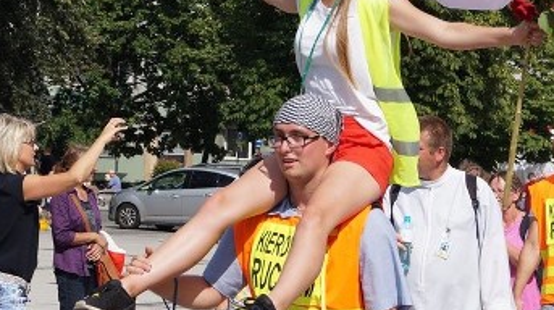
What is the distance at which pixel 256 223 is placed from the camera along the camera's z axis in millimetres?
6402

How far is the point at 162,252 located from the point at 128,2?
56.7 m

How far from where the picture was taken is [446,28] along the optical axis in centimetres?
678

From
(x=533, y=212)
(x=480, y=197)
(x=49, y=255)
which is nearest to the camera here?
(x=480, y=197)

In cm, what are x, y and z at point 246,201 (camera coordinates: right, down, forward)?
(-10, 15, 633)

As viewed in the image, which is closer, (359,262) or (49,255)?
(359,262)

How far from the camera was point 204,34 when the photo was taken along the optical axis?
59764 millimetres

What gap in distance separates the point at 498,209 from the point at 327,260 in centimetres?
391

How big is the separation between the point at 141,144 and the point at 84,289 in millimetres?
49198

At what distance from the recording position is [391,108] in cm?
705

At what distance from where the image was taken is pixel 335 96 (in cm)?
703

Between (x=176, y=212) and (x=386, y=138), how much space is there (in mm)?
40846

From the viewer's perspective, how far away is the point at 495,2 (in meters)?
7.82

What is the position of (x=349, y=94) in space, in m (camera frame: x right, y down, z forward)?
(0.27, -0.22, 6.99)

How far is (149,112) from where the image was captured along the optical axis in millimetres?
63788

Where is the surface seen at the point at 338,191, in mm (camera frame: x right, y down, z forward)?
(201, 119, 6247)

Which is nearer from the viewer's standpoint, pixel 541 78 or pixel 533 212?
pixel 533 212

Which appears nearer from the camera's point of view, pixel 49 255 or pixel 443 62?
pixel 49 255

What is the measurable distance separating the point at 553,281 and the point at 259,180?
587cm

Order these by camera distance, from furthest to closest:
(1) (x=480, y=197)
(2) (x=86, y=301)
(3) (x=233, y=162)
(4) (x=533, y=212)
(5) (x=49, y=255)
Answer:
(3) (x=233, y=162)
(5) (x=49, y=255)
(4) (x=533, y=212)
(1) (x=480, y=197)
(2) (x=86, y=301)

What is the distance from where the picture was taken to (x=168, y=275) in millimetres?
6312

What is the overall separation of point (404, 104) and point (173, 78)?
2154 inches

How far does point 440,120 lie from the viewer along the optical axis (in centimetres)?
1027
